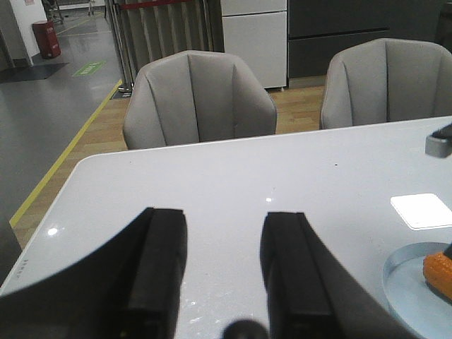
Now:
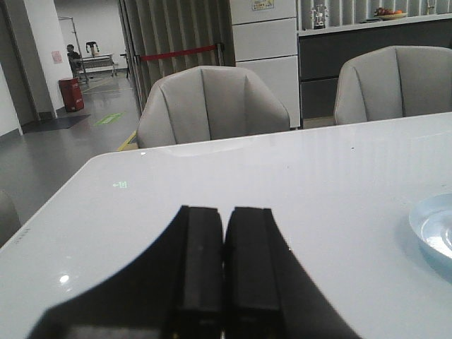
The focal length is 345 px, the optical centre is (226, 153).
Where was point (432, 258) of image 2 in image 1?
[398, 318]
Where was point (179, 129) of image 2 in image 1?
[166, 120]
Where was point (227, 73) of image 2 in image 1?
[215, 60]
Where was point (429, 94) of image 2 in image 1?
[414, 92]
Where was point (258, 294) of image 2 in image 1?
on the gripper
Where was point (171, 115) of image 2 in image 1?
[157, 105]
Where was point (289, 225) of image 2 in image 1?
hidden
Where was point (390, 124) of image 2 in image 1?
[373, 133]
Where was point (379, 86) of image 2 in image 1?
[366, 82]
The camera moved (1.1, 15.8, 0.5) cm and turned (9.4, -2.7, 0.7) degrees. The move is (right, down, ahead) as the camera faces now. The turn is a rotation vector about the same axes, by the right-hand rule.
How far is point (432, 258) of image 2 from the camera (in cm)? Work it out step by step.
Same point in image 1: (398, 318)
Lens distortion: small
Corrected for the turn = (398, 318) rotated by (-9.4, 2.7, -0.7) degrees = (440, 398)
Parallax in y = 398 - 258 = 140 px
Pixels from centre = 398 - 153 = 245 px
Depth = (focal length * move down - pixels from centre * move ahead) / parallax = (345 * 15.8 - 245 * 0.5) / 140 = (5451 - 122.5) / 140 = 5328.5 / 140 = 38.1 cm
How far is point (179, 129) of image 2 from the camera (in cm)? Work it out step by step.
Same point in image 1: (166, 120)
Lens distortion: small
Corrected for the turn = (166, 120) rotated by (-9.4, 2.7, -0.7) degrees = (183, 177)
Parallax in y = 177 - 129 = 48 px
Pixels from centre = 177 - 153 = 24 px
Depth = (focal length * move down - pixels from centre * move ahead) / parallax = (345 * 15.8 - 24 * 0.5) / 48 = (5451 - 12) / 48 = 5439 / 48 = 113.3 cm
